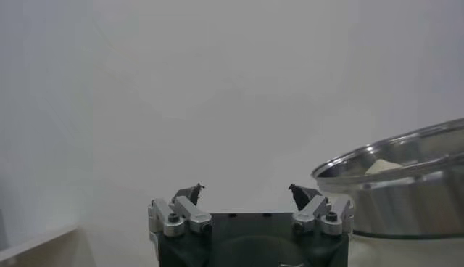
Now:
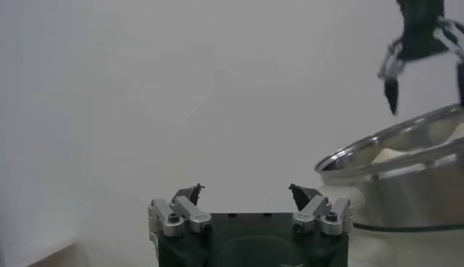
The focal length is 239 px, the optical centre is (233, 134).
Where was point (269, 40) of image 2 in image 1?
[276, 46]
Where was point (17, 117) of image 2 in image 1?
[25, 104]
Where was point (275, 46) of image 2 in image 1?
[281, 52]
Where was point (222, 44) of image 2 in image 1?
[230, 47]
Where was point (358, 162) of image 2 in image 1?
[352, 171]
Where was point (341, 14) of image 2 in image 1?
[346, 27]
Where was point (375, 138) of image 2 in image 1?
[371, 149]
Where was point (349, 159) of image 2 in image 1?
[345, 167]
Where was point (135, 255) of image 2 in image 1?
[132, 246]
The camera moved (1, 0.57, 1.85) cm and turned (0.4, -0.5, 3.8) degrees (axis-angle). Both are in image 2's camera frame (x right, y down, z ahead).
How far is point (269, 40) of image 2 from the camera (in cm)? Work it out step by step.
Match in image 1: (276, 46)
Lens distortion: small
Corrected for the turn = (276, 46) rotated by (-0.4, 0.5, -3.8) degrees = (272, 45)
Parallax in y = 45 − 40 = 5 px, too small to triangulate
Depth ≈ 57.2 cm
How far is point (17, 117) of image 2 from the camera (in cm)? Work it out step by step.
Match in image 1: (25, 104)
Lens distortion: small
Corrected for the turn = (25, 104) rotated by (-0.4, 0.5, -3.8) degrees = (27, 120)
Parallax in x = 27 − 17 = 10 px
Pixels from centre = 27 − 233 = -206 px
Depth = (focal length × move right − pixels from centre × move ahead) ÷ parallax = (239 × 1 − (-206) × 1.85) ÷ 10 = (239 − (-381.1)) ÷ 10 = 620.1 ÷ 10 = 62.0 cm
